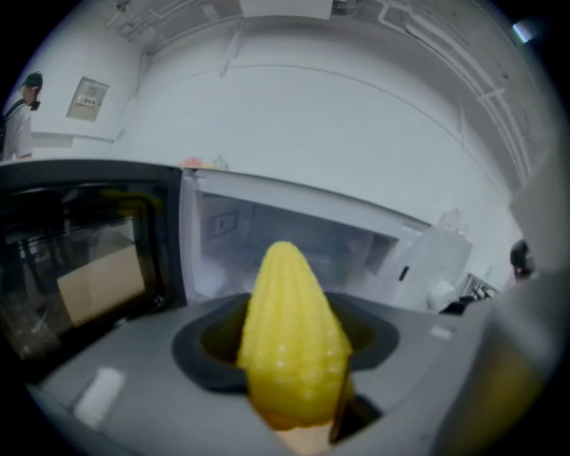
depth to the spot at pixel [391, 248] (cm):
14.8
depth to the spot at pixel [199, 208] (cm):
17.6
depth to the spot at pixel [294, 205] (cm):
14.8
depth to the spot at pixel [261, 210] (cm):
41.7
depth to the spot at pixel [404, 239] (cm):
13.6
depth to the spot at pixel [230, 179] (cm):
15.1
